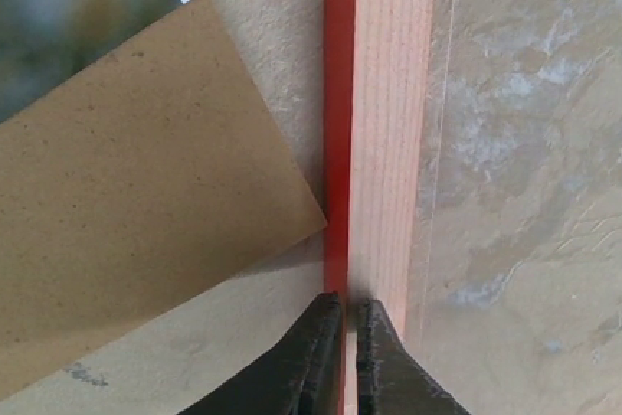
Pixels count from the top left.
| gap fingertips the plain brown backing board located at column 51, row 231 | 67 mm |
